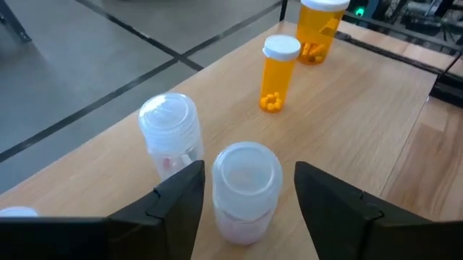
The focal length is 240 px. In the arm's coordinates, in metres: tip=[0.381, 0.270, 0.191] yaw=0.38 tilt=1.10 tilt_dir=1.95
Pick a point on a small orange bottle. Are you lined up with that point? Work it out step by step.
Small orange bottle: at (282, 46)
Going straight down, the gripper lands at: (254, 172)
Offset right in the image: about 0.026 m
Offset up in the image: about 0.102 m
Image right, in the arm's axes = (cos(yaw), sin(yaw)) = (cos(0.38), sin(0.38)) = (0.929, 0.371)
Image up, in the arm's axes = (-sin(yaw), cos(yaw)) = (-0.371, 0.929)
Move = offset right * image right + offset up * image up = 0.026 * (0.929, 0.371) + 0.102 * (-0.371, 0.929) = (-0.014, 0.104) m
New position = tip + move = (0.381, 0.270) + (-0.014, 0.104) = (0.367, 0.374) m
Distance to move = sqrt((-0.014)^2 + 0.104^2) = 0.105 m
Lined up (within 0.02 m)? 0.105 >= 0.02, so no
